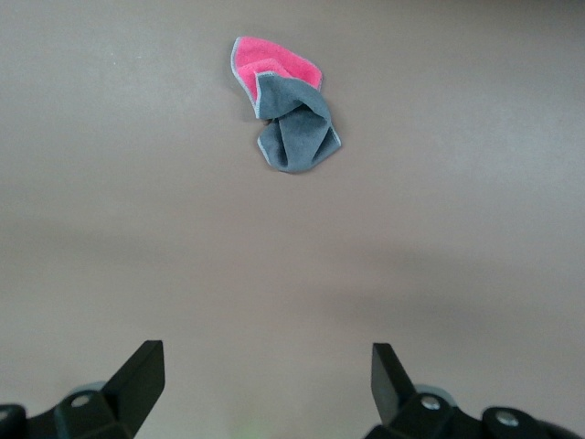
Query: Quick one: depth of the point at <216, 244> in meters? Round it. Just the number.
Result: 0.58
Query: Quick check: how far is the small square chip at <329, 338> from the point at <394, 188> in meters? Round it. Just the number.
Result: not visible
